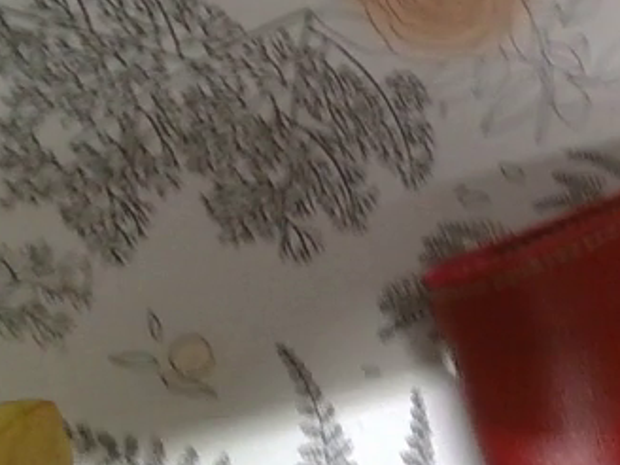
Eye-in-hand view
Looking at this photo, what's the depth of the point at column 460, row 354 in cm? 13.5 cm
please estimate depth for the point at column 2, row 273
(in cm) 13.4 cm
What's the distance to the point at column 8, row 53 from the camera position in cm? 13.3 cm
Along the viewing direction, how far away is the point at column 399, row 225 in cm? 14.5 cm
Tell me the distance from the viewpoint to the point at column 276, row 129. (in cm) 14.1 cm
